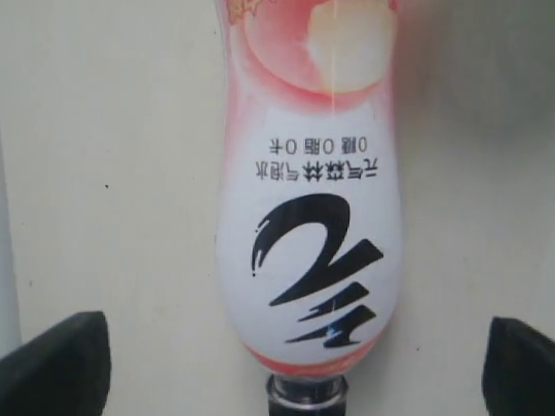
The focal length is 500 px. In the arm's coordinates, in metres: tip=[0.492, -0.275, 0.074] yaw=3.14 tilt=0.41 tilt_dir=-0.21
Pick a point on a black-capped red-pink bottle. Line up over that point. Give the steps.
Black-capped red-pink bottle: at (310, 240)
Going straight down, the gripper lands at: (351, 291)
Error right in the picture ≈ -0.012 m
Error up in the picture ≈ 0.016 m
Picture right, in the arm's axes = (cos(yaw), sin(yaw)) = (cos(3.14), sin(3.14)) = (-1.000, 0.002)
Picture up, in the arm's axes = (-sin(yaw), cos(yaw)) = (-0.002, -1.000)
Move = error right * picture right + error up * picture up = -0.012 * (-1.000, 0.002) + 0.016 * (-0.002, -1.000) = (0.012, -0.016) m
Goal = tip + move = (0.492, -0.275) + (0.012, -0.016) = (0.504, -0.291) m
Distance to move = sqrt(0.012^2 + (-0.016)^2) = 0.02000 m
Already lined up (within 0.02 m)? 0.02000 >= 0.02, so no
